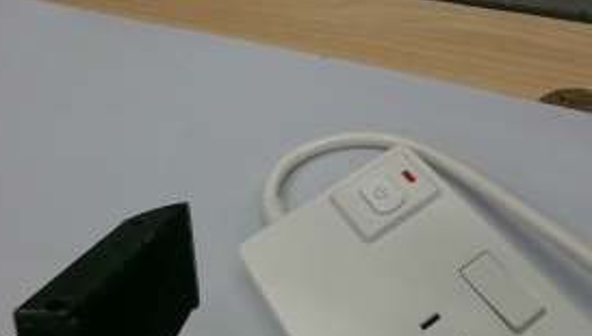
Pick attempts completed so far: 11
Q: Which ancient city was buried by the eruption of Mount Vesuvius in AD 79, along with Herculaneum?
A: Pompeii
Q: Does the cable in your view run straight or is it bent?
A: The cable is bent into a curved loop.
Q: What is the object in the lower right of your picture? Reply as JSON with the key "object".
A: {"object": "power strip"}
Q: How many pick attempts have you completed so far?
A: 11 pick attempts
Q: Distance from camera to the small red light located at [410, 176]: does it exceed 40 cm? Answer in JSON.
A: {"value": false}
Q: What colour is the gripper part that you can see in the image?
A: Black
